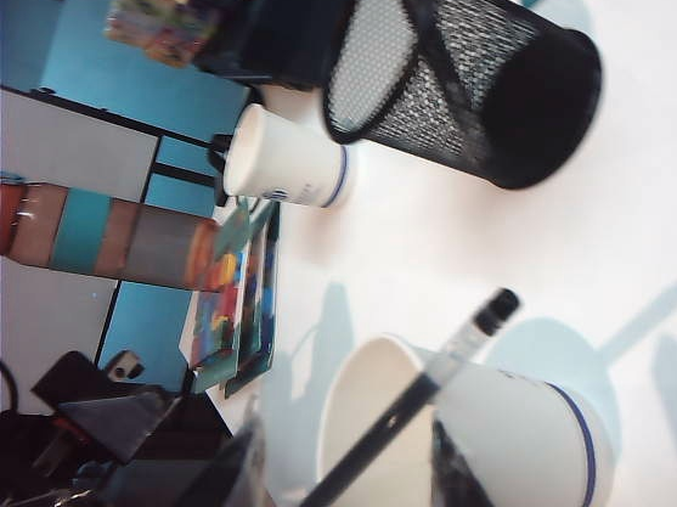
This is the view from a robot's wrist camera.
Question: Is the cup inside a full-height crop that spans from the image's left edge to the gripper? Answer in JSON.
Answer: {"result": "yes"}

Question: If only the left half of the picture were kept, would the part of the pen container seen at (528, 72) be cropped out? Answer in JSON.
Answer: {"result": "yes"}

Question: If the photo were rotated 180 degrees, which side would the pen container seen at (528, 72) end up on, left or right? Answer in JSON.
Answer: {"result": "left"}

